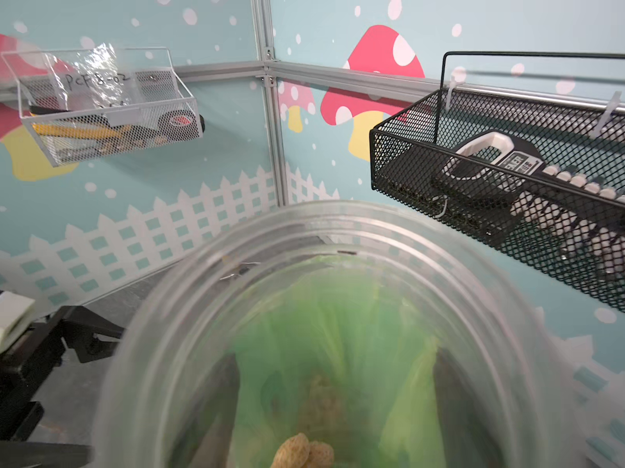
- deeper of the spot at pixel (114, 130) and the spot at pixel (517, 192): The spot at pixel (114, 130)
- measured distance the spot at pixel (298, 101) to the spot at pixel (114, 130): 417 mm
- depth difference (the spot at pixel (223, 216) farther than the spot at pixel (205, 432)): 781 mm
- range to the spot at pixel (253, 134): 805 mm
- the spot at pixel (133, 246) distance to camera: 742 mm
